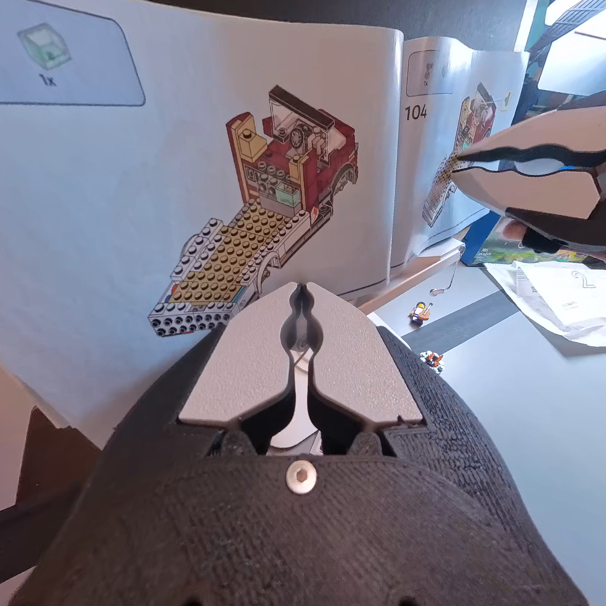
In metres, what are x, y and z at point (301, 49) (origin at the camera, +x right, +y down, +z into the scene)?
(-0.001, -0.090, 0.091)

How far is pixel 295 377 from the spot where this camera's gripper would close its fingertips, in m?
0.185

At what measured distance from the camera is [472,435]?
61 millimetres

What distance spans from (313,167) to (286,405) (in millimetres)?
99

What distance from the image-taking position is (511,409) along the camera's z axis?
1.009ft

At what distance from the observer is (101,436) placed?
0.097 meters

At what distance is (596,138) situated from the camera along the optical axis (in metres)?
0.150

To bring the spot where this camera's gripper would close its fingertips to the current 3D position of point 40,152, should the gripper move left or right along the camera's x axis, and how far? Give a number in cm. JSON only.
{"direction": "left", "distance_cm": 5.7}

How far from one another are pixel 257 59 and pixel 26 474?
343 millimetres

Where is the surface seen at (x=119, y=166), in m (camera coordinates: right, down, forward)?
(-0.048, -0.036, 0.067)

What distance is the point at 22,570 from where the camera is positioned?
180 mm

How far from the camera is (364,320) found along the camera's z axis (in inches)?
3.89

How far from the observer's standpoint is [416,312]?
39.0 centimetres

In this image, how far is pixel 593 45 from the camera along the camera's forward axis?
15.28 inches

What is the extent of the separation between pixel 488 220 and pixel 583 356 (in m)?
0.256

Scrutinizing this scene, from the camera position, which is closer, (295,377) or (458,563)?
(458,563)

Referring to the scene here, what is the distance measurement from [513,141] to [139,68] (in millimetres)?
222

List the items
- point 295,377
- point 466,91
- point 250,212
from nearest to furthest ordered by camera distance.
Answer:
1. point 250,212
2. point 466,91
3. point 295,377

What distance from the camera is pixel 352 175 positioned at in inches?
4.97

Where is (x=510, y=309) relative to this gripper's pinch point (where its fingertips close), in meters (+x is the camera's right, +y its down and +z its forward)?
(0.358, 0.020, 0.293)

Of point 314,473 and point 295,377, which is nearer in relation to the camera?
point 314,473

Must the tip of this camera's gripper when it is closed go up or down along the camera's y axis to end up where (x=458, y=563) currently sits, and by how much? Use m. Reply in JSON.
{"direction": "down", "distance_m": 0.050}

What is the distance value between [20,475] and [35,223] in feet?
0.944

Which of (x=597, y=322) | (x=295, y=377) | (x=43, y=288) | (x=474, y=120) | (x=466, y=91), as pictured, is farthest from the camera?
(x=597, y=322)

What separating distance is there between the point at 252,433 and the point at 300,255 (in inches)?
3.39

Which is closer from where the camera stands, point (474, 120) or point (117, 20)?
point (117, 20)

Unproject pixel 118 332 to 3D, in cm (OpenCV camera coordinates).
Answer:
(-6.1, 1.0, 8.4)
